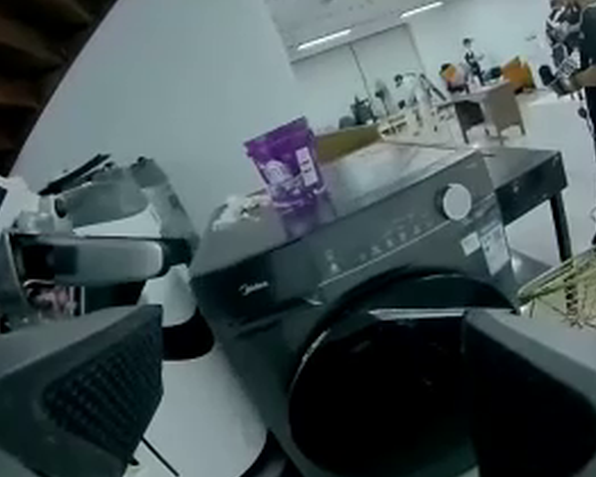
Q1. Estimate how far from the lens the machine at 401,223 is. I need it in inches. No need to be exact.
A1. 23 in

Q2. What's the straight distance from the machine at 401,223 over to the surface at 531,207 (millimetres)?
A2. 867 mm

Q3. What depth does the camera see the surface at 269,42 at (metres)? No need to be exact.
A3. 1.72 m

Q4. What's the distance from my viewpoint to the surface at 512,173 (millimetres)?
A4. 1118 mm

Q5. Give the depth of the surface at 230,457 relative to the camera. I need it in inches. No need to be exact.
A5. 34 in

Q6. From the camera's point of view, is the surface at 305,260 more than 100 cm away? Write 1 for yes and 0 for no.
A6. 0

